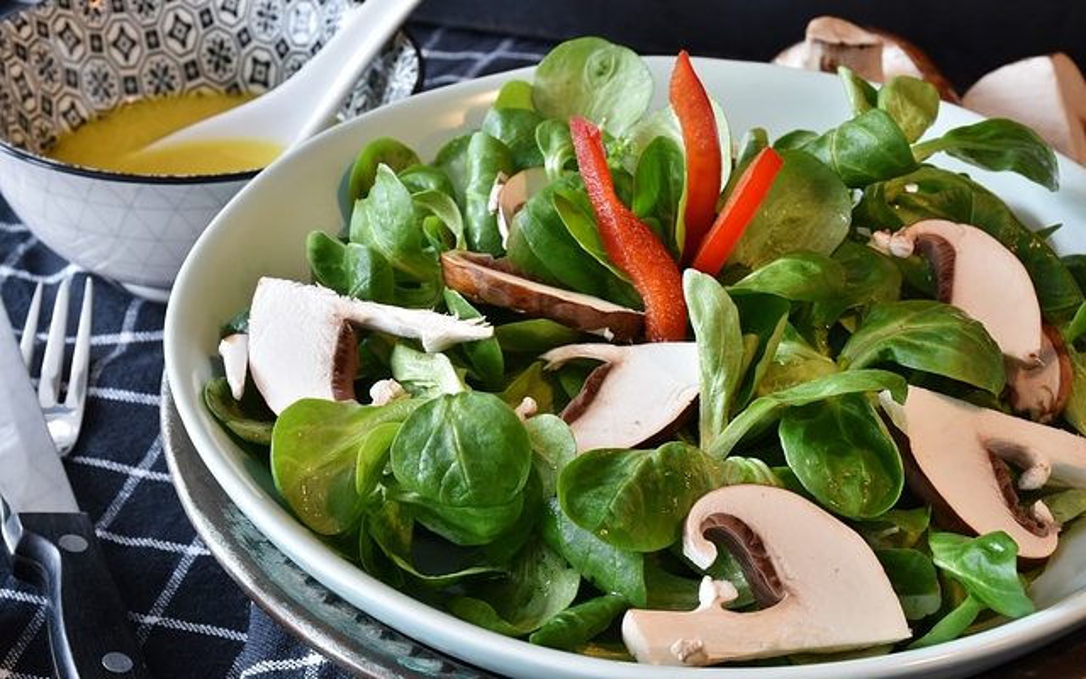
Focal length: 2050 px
[request] For this photo, is the sliced mushroom near column 783, row 577 or the fork tine near column 55, row 348 closer to the camera?
[A] the fork tine [B] the sliced mushroom
[reply] B
[request] Width across the fork tine near column 55, row 348, please. [centimetres]
[reply] 0.4 cm
[request] Can you tell how far the red pepper slice near column 632, row 240 is from the camera?
[A] 19.7 cm [B] 42.8 cm [C] 29.1 cm
[reply] B
[request] Tell me how wide the red pepper slice near column 632, row 240 is. [centimetres]
[reply] 1.0 cm
